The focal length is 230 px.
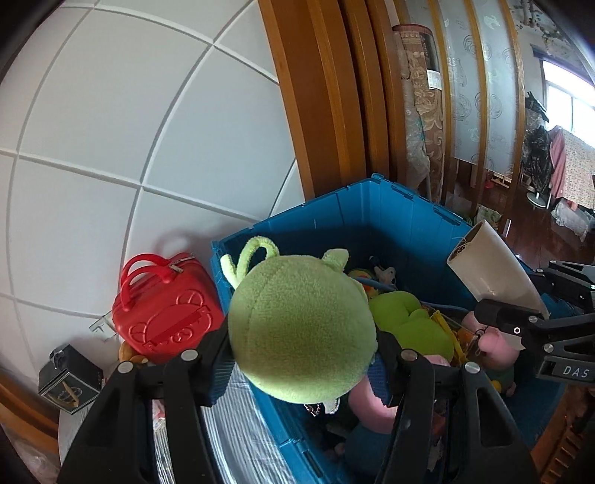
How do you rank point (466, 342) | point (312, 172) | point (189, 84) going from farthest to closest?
point (312, 172) → point (189, 84) → point (466, 342)

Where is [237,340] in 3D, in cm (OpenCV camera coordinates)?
(-2.5, 3.6, 8.7)

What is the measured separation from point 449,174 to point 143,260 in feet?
4.876

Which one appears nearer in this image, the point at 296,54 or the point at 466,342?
the point at 466,342

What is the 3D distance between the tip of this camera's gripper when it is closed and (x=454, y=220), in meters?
0.356

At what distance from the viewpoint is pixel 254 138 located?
0.589 meters

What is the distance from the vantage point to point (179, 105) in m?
0.425

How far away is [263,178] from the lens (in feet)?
2.186

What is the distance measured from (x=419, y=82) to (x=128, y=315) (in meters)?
1.318

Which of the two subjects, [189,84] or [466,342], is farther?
[189,84]

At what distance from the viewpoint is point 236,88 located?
48.6 centimetres

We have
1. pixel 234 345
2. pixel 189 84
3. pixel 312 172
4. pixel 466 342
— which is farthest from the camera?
pixel 312 172

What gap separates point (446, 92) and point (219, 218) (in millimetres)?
1222

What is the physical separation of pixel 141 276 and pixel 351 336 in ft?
1.919

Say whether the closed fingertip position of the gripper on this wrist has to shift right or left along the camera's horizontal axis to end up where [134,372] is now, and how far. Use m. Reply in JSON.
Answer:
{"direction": "left", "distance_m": 0.059}

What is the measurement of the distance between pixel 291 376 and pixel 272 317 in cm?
2.5

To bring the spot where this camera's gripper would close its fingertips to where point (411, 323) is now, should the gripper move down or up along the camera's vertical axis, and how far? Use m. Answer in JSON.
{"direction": "down", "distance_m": 0.069}

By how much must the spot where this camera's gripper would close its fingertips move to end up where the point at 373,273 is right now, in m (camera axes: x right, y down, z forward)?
(0.198, 0.021, 0.439)

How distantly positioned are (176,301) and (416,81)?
3.923 feet

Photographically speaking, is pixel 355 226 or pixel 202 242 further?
pixel 202 242

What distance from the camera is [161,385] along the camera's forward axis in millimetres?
62

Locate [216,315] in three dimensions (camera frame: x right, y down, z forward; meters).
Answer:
(-0.211, 0.167, 0.559)

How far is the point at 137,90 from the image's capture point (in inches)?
13.29

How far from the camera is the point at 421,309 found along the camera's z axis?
1.124 feet

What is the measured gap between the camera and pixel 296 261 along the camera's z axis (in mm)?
97

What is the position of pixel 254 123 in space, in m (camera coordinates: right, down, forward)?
(-0.121, -0.362, 0.566)

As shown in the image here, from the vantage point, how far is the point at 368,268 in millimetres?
602
